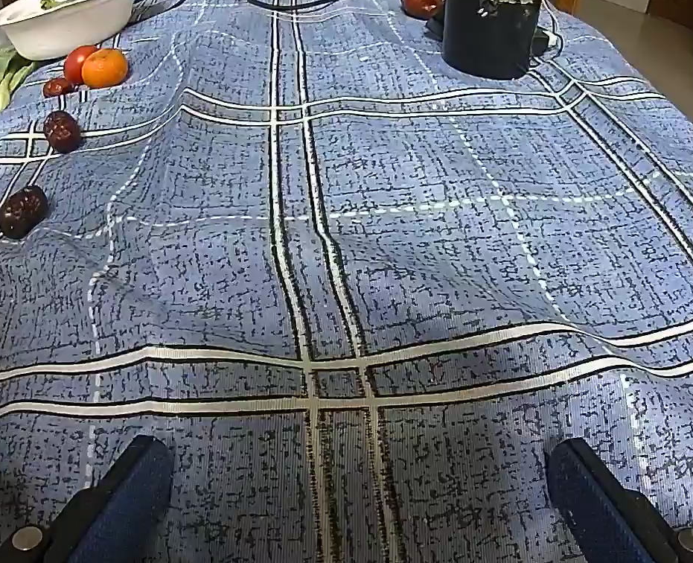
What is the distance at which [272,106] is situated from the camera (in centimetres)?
22.2

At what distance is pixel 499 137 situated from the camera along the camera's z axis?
20.3 cm

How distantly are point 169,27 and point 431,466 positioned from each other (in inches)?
15.04

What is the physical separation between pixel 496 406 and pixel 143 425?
9.8 cm

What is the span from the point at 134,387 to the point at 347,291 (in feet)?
0.23

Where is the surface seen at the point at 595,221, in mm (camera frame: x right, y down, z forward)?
(100, -25, 164)

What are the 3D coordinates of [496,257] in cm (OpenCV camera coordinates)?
(5.2, -0.9, 15.4)

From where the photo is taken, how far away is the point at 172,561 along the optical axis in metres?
0.09

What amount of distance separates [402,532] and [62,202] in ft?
0.64

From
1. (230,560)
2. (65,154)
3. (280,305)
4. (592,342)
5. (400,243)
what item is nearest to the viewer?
(230,560)

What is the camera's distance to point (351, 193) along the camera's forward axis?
0.18 m

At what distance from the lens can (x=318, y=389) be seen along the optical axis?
121 mm

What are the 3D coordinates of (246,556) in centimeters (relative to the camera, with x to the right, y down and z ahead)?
(-2.5, 6.6, 9.4)

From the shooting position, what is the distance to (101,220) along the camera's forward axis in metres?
0.17

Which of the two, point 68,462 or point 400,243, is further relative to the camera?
point 400,243

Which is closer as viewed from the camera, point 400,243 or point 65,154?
point 400,243

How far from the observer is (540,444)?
0.357 feet

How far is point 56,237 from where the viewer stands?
6.45 inches

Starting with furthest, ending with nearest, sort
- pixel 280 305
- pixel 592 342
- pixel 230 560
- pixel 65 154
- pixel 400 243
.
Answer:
pixel 65 154, pixel 400 243, pixel 280 305, pixel 592 342, pixel 230 560

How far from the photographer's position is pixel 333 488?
105mm

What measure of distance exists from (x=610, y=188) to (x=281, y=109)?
162mm

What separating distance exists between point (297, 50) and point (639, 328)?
249mm

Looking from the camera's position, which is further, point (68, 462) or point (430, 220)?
point (430, 220)
